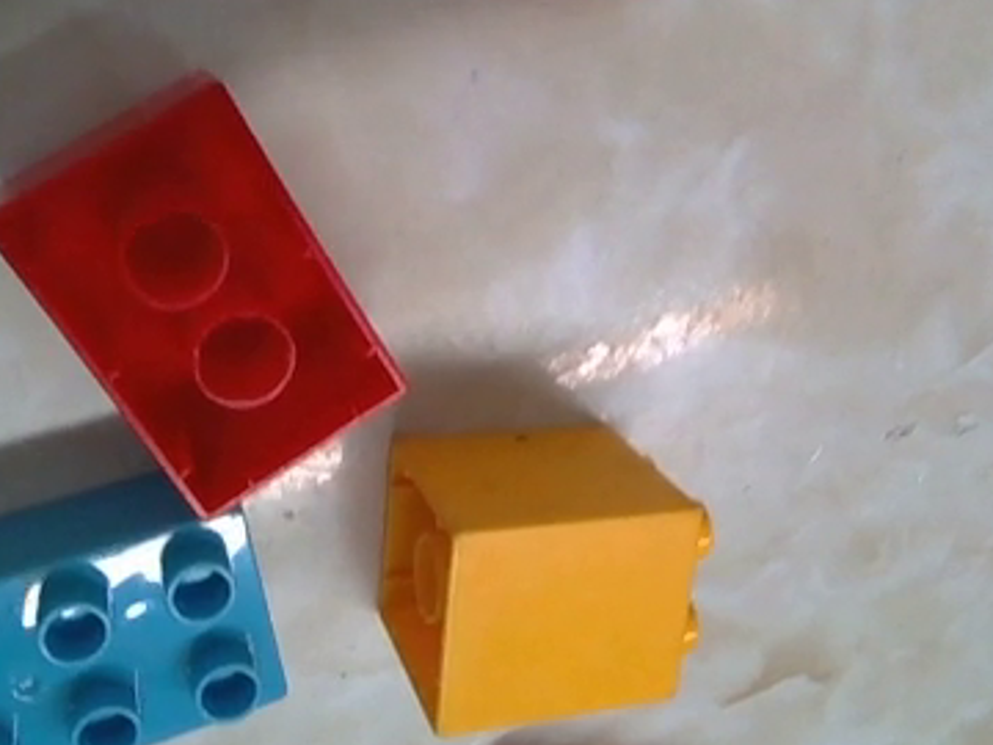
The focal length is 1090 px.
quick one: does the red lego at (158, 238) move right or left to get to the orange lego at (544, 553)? Right
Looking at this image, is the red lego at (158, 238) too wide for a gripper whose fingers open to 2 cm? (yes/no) Yes
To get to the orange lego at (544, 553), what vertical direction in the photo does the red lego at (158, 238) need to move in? Down
